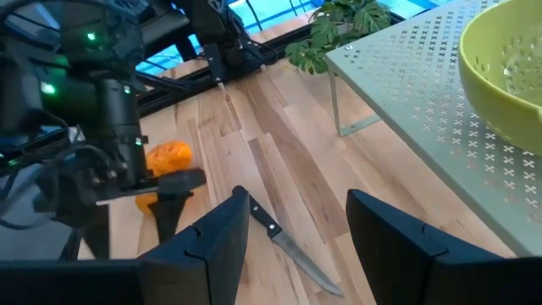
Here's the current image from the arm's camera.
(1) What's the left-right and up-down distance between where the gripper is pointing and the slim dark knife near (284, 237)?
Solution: 0.1 centimetres to the left / 17.3 centimetres down
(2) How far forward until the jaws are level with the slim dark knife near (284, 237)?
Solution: 20.1 centimetres
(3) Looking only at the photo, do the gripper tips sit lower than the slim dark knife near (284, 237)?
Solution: no
